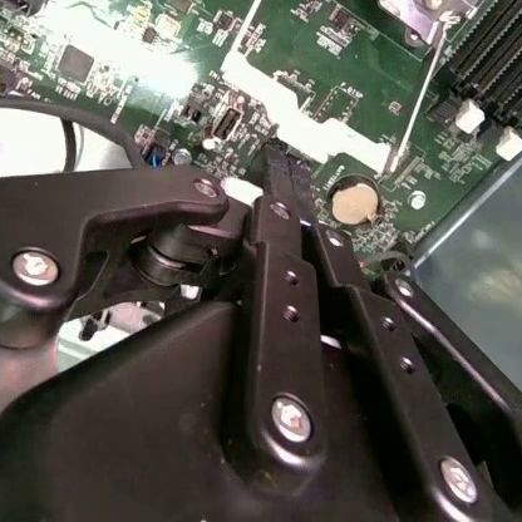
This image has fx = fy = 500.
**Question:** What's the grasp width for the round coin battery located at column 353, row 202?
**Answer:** 0.021m

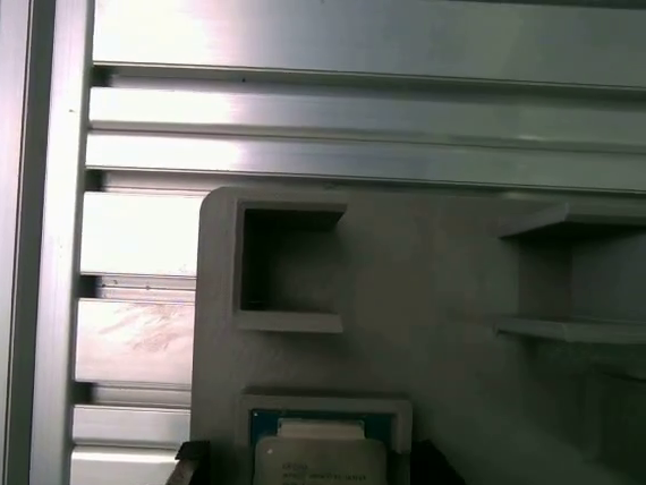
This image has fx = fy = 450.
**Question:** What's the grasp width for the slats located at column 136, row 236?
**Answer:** 0.030m

